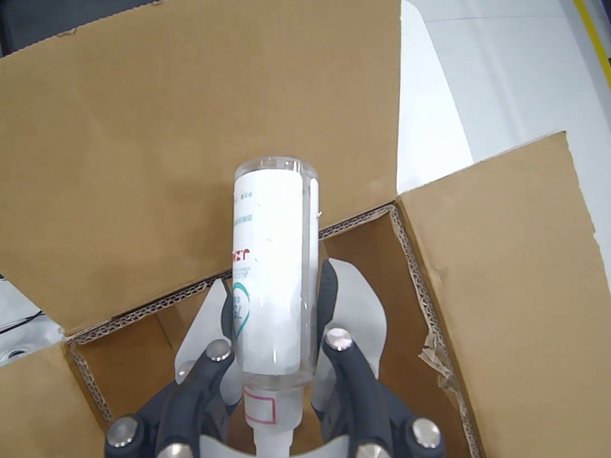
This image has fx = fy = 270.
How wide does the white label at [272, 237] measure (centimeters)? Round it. Close to 3 cm.
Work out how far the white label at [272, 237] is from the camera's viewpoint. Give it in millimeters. I'd say 102 mm.
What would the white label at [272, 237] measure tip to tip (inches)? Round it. 3 in or so.
